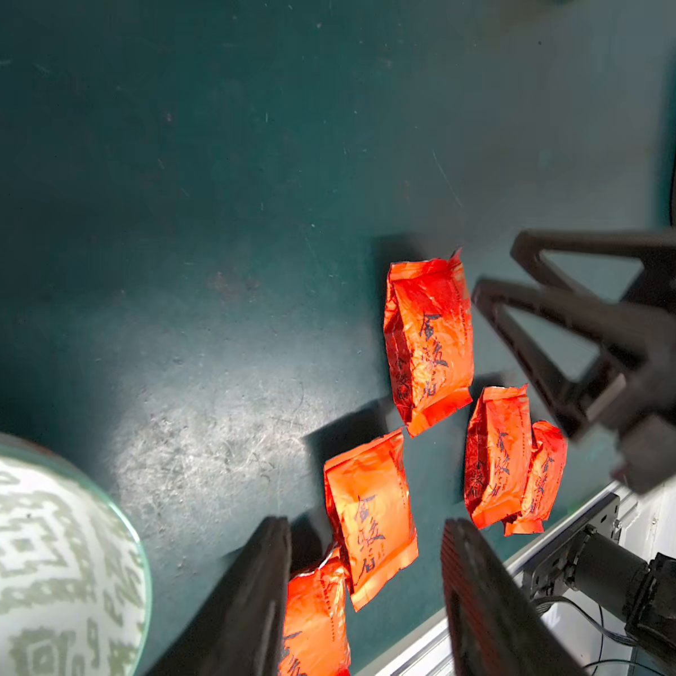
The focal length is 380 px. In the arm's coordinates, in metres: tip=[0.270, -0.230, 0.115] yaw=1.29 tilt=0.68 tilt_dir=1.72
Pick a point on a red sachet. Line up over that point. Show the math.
Red sachet: at (429, 346)
Where the gripper would land: (236, 404)
Error right in the image ≈ 0.093 m
Error up in the image ≈ 0.018 m
Image right, in the arm's axes = (cos(yaw), sin(yaw)) = (cos(1.29), sin(1.29)) = (0.277, 0.961)
Image up, in the arm's axes = (-sin(yaw), cos(yaw)) = (-0.961, 0.277)
Move = error right × image right + error up × image up = 0.093 × (0.277, 0.961) + 0.018 × (-0.961, 0.277) = (0.008, 0.094) m
New position = tip + move = (0.270, -0.230) + (0.008, 0.094) = (0.278, -0.136) m
Distance to move = √(0.008² + 0.094²) = 0.094 m
Lined up before the move (within 0.02 m)? 0.094 ≥ 0.02, so no
